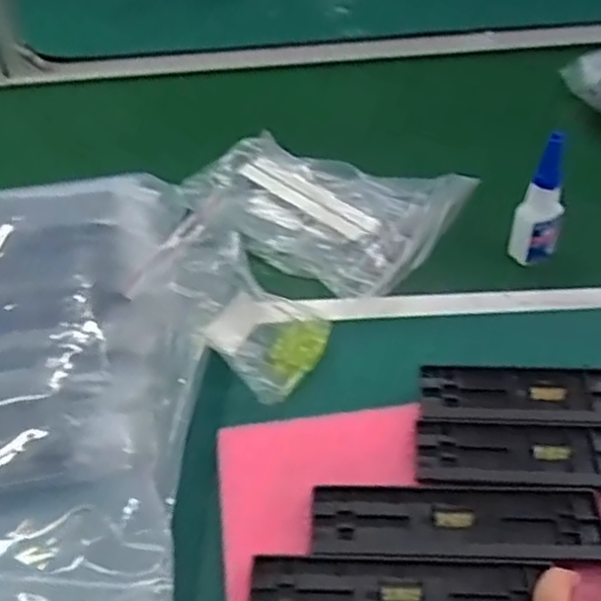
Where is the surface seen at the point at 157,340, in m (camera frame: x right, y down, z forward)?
(-0.099, 0.028, 0.502)

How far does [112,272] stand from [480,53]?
0.54 m

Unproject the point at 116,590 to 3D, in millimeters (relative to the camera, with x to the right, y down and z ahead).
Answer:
(-87, 138, 349)

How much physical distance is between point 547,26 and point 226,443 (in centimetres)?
64.8

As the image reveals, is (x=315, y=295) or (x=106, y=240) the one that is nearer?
(x=106, y=240)

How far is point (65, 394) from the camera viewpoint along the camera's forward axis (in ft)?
1.55

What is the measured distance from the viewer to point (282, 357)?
0.52 meters

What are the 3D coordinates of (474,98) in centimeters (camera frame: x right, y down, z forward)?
(19.7, -23.0, 83.6)

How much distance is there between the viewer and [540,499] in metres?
0.42

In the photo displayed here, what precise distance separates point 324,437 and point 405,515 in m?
0.07

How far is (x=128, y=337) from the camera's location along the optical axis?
0.50 meters

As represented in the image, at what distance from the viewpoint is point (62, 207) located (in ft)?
1.72

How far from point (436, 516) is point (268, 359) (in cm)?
16.0

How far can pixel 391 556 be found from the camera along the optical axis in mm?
399

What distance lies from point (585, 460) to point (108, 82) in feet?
2.21

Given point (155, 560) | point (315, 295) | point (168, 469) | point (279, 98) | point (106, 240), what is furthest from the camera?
point (279, 98)

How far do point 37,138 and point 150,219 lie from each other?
0.43 metres

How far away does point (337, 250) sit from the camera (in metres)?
0.59

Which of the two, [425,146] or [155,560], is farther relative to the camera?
[425,146]

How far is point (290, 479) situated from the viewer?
1.469ft

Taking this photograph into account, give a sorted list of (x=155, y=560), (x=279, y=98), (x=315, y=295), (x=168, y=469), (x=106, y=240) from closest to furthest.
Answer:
(x=155, y=560) < (x=168, y=469) < (x=106, y=240) < (x=315, y=295) < (x=279, y=98)

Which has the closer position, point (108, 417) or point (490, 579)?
point (490, 579)

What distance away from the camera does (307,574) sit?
0.40m
